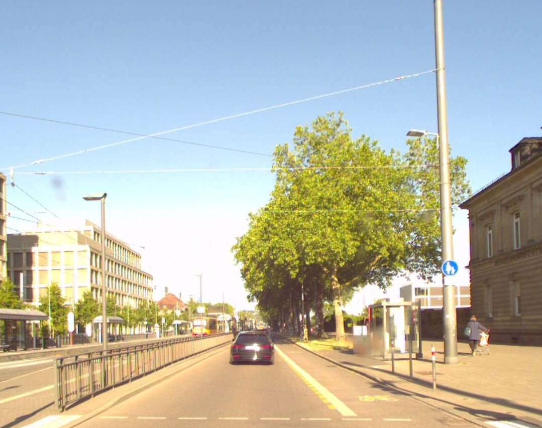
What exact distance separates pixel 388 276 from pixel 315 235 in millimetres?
12314

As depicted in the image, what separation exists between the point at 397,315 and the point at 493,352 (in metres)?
4.63

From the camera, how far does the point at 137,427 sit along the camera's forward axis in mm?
6891

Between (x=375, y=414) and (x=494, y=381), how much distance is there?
596 centimetres

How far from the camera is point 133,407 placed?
342 inches

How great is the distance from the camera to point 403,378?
13.5m

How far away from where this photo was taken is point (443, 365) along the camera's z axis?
54.3 feet

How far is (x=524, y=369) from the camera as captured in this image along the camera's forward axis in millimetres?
14534

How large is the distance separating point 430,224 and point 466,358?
20.5 m

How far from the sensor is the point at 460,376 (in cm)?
1331

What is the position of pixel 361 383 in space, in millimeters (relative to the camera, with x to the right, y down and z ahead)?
(2547, 4623, 13058)

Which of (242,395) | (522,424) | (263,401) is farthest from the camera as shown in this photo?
(242,395)

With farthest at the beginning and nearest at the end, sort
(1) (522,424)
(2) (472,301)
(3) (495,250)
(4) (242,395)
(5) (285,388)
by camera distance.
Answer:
(2) (472,301) > (3) (495,250) > (5) (285,388) > (4) (242,395) > (1) (522,424)

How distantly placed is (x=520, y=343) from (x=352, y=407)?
830 inches

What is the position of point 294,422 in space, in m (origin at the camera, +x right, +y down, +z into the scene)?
(0.38, 3.22, 7.25)

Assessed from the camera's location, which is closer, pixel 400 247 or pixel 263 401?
pixel 263 401

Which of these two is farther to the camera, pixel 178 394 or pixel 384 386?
pixel 384 386

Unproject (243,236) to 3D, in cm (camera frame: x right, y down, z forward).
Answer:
(-233, 197, 4102)

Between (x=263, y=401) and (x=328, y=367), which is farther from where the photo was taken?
(x=328, y=367)

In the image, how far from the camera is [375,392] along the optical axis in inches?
438

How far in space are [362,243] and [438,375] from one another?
2581 centimetres

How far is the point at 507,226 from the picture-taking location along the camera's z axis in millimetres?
30414

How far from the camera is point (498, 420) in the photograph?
7.42 meters
